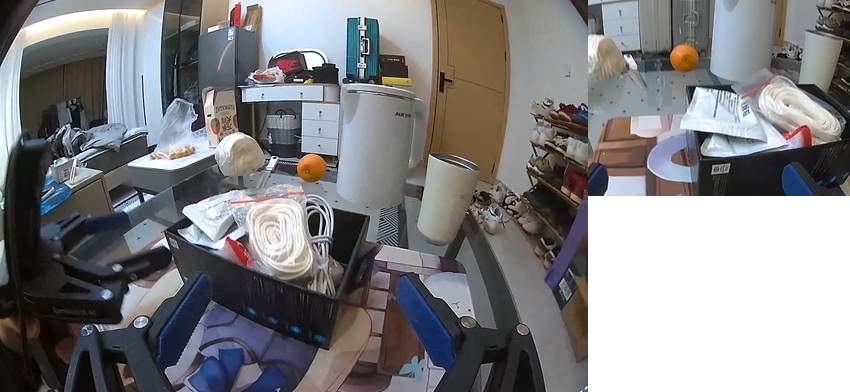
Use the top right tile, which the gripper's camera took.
Input: Determine whether the orange at (684, 57) is wider than 20 cm.
A: Yes B: No
Output: B
